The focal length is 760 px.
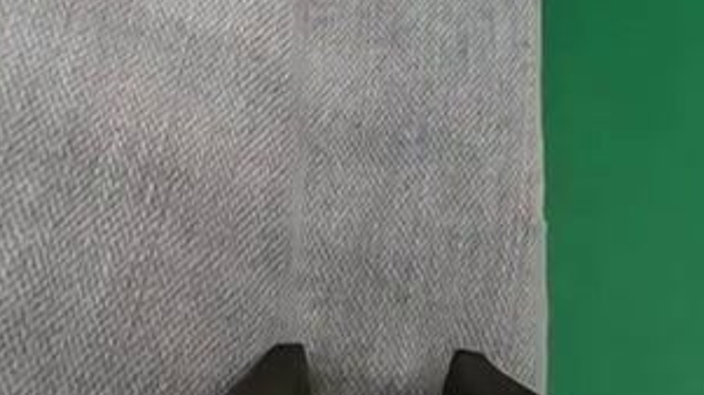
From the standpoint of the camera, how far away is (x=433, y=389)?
4.29 inches

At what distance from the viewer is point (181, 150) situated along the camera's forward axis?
10.9 centimetres

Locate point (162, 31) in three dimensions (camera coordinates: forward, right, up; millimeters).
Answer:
(114, -29, 25)

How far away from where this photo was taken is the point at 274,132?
11.6 cm

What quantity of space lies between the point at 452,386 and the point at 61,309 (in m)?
0.052

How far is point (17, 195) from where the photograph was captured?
0.099 metres

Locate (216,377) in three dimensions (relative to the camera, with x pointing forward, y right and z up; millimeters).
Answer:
(101, -19, -25)

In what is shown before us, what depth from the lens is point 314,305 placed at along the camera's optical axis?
10.9 cm

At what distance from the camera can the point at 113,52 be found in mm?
111

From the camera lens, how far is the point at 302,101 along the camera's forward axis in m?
0.119

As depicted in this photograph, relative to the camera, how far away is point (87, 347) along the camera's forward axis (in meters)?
0.096

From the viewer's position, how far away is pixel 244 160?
0.370ft

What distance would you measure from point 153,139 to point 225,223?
0.053 feet

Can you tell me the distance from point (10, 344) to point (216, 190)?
0.036 m

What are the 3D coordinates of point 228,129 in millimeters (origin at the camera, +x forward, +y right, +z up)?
(113, -19, 10)

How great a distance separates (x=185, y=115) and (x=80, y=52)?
0.018 m

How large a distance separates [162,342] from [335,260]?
28 mm

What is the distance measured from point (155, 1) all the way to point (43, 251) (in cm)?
4.3
